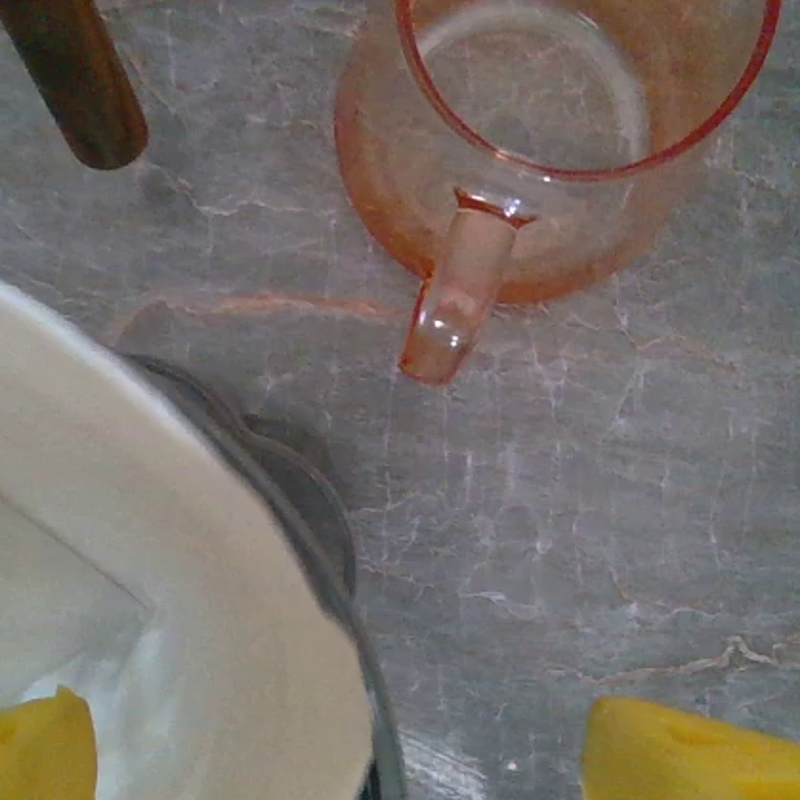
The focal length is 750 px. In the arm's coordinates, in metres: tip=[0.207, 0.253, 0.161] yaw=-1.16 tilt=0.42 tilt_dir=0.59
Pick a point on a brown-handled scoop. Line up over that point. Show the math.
Brown-handled scoop: pixel (63, 42)
Going straight down, the gripper lands at: (374, 544)
Gap right in the picture: about -0.068 m
Gap up in the picture: about 0.126 m
Picture right, in the arm's axes = (cos(yaw), sin(yaw)) = (cos(-1.16), sin(-1.16)) = (0.399, -0.917)
Picture up, in the arm's axes = (-sin(yaw), cos(yaw)) = (0.917, 0.399)
Move = gap right * picture right + gap up * picture up = -0.068 * (0.399, -0.917) + 0.126 * (0.917, 0.399) = (0.088, 0.113) m
Target = tip + move = (0.207, 0.253) + (0.088, 0.113) = (0.295, 0.366) m
Length of the move = sqrt(0.088^2 + 0.113^2) = 0.143 m
Lined up before the move (within 0.02 m)? 0.143 >= 0.02, so no
